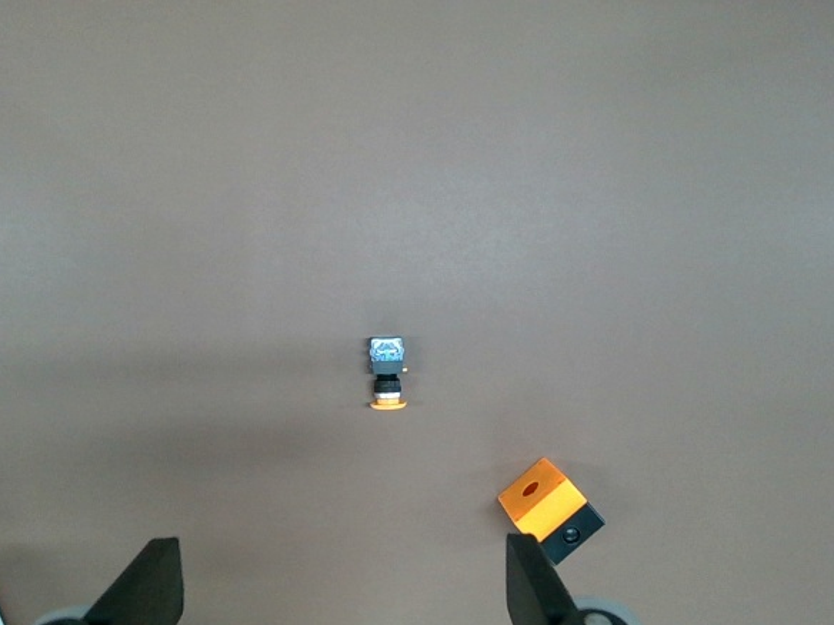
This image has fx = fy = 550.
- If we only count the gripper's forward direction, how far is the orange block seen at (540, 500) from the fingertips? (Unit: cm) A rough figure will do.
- 38 cm
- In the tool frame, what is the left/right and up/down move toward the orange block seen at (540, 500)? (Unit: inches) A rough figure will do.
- 7 in right and 6 in down
